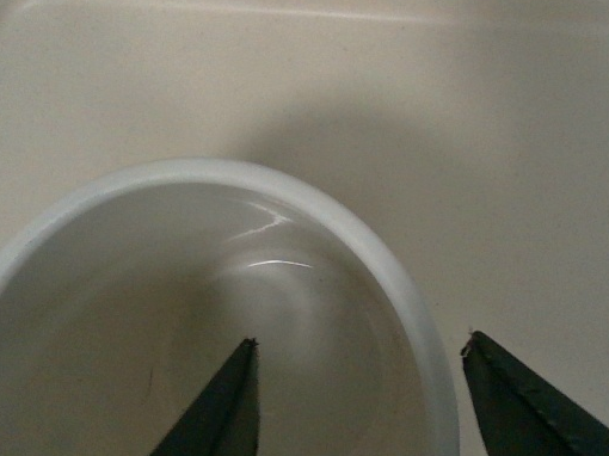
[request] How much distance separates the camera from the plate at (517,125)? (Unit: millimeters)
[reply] 168
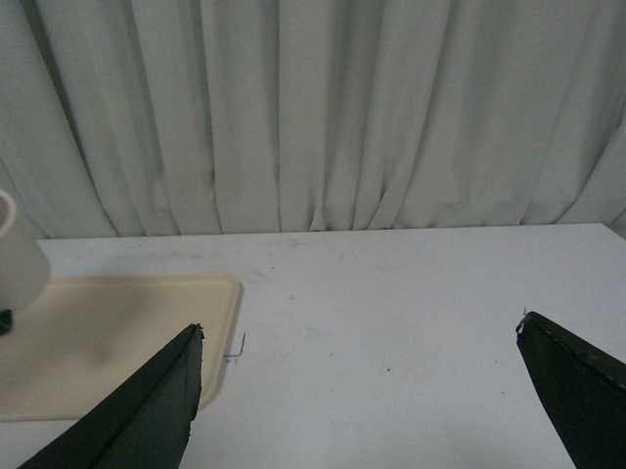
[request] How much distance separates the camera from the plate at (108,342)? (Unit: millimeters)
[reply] 455
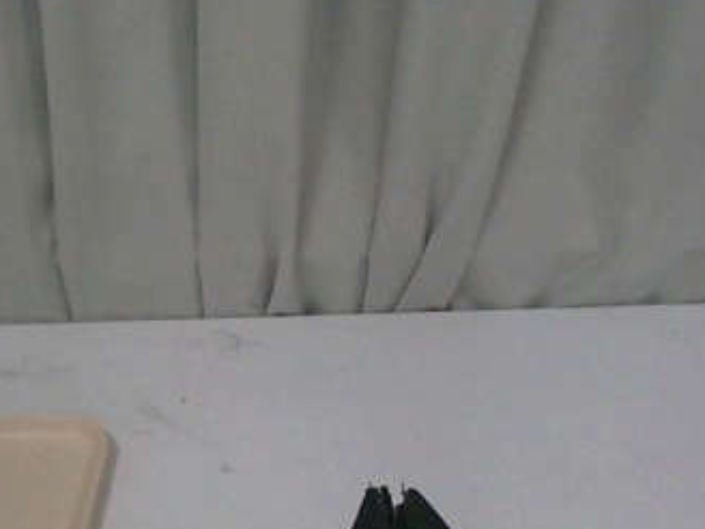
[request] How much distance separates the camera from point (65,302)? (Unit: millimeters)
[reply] 628
